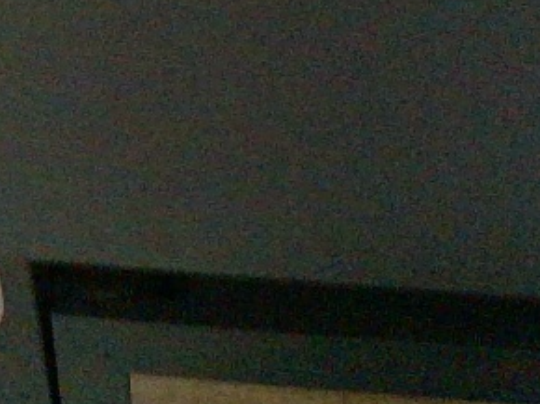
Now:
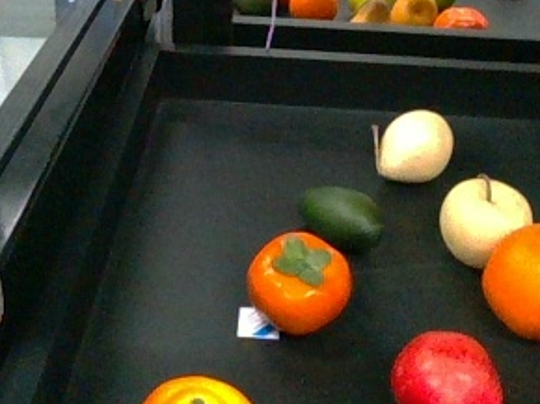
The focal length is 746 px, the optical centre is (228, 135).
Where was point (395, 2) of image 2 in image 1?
hidden
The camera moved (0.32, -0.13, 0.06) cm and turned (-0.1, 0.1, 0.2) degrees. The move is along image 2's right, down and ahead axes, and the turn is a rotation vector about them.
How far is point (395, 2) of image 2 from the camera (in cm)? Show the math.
Match in image 1: hidden, so can't triangulate
Depth ≈ 120.4 cm
